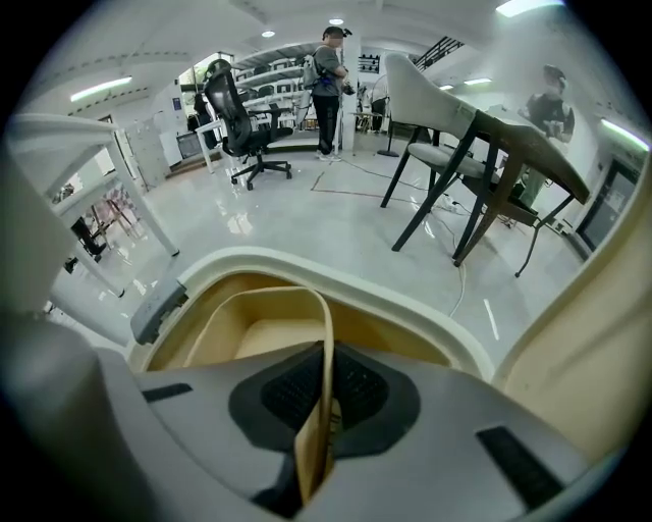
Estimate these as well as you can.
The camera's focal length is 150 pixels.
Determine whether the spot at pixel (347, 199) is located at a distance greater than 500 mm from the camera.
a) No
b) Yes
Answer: b)
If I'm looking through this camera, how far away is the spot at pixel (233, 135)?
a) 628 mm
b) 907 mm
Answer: b)
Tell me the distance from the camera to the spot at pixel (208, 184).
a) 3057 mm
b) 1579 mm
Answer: b)
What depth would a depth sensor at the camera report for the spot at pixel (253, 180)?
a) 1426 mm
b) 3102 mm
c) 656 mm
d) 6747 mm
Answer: a)
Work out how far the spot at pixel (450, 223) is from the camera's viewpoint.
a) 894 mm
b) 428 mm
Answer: a)
